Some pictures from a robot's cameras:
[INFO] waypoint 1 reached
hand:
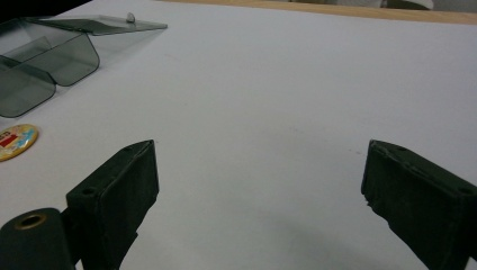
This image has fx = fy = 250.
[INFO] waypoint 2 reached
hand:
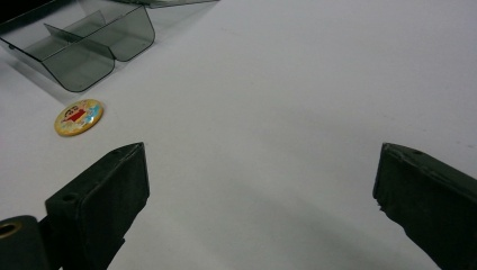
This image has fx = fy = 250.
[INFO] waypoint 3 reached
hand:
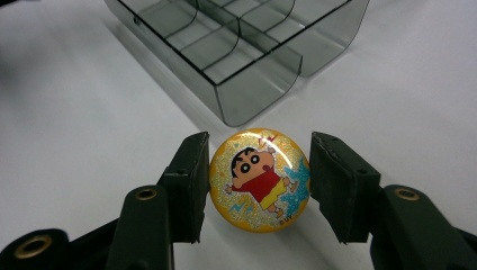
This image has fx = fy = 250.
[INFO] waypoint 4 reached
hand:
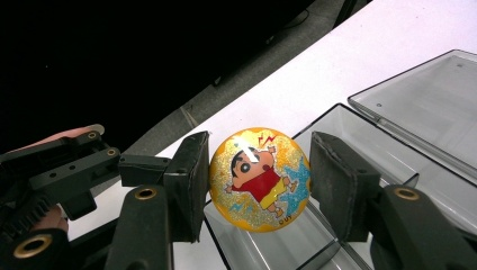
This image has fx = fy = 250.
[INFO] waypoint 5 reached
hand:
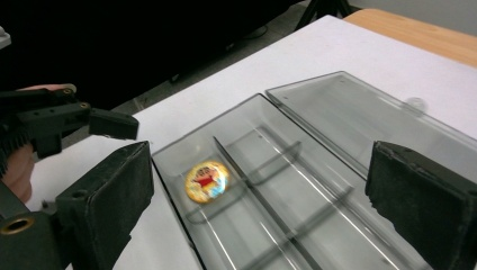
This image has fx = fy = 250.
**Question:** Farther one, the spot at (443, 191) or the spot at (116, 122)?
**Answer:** Of the spot at (443, 191) and the spot at (116, 122), the camera is farther from the spot at (116, 122).

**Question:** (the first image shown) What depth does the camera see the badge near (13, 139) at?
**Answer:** Seen from the camera, the badge near (13, 139) lies at a depth of 21.7cm.

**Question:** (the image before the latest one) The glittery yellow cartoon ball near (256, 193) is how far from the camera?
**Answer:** Along the camera's viewing axis, the glittery yellow cartoon ball near (256, 193) is 8.7cm out.

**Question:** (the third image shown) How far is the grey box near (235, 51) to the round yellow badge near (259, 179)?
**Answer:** Straight-line distance, the grey box near (235, 51) to the round yellow badge near (259, 179): 13.2cm.

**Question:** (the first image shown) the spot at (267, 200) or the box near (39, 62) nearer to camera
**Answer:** Measured from the camera, the closer of the spot at (267, 200) and the box near (39, 62) is the spot at (267, 200).

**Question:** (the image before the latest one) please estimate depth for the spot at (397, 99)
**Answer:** The image puts the spot at (397, 99) at a depth of 18.1cm.

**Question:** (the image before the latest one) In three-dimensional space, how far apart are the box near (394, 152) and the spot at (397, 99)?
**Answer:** Measured point to point, the box near (394, 152) and the spot at (397, 99) are 5.5cm apart.

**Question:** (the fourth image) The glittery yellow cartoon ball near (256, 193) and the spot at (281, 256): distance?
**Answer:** The estimated distance from the spot at (281, 256) to the glittery yellow cartoon ball near (256, 193) is 10.1cm.

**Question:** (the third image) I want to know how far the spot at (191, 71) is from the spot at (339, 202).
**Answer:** Measured point to point, the spot at (191, 71) and the spot at (339, 202) are 9.3cm apart.

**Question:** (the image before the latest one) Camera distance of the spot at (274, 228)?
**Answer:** The z-distance from the camera to the spot at (274, 228) is 8.5cm.

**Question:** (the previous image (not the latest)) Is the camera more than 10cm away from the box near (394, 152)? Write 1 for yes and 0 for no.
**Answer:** 1

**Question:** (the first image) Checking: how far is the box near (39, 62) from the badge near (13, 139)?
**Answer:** Straight-line distance, the box near (39, 62) to the badge near (13, 139): 8.7cm.

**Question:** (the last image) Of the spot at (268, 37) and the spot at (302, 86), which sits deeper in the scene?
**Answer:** Checking the spot at (268, 37) against the spot at (302, 86), the farther from the camera turns out to be the spot at (268, 37).

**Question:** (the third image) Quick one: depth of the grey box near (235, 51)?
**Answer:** The estimated depth of the grey box near (235, 51) from the camera is 19.1cm.

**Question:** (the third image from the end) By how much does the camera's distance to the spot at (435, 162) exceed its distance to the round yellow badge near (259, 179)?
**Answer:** The depth gap between the round yellow badge near (259, 179) and the farther spot at (435, 162) is 3.9cm.

